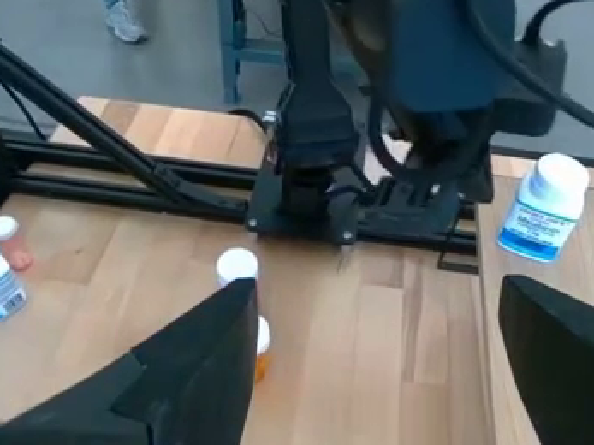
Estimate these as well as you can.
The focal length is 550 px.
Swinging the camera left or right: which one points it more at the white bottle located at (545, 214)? Right.
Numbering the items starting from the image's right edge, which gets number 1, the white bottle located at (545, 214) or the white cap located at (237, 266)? The white bottle.
